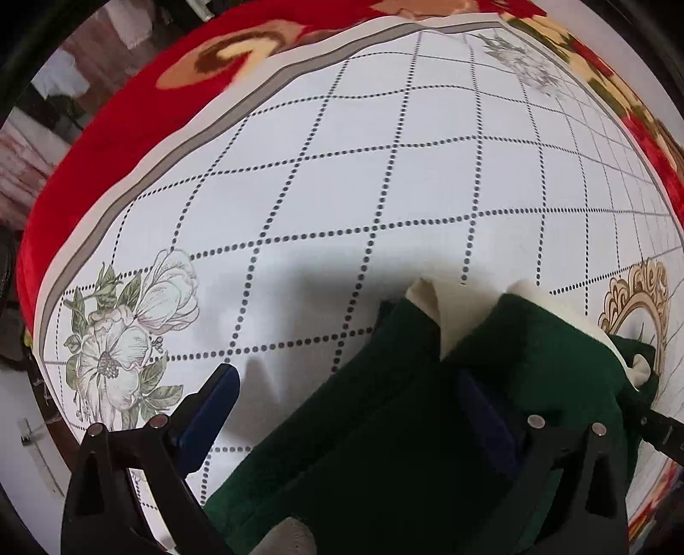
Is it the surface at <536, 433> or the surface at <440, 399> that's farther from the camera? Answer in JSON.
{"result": "surface at <440, 399>"}
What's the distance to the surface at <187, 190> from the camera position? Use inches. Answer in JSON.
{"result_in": 5.0}
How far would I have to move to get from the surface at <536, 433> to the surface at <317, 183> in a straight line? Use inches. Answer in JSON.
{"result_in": 5.6}
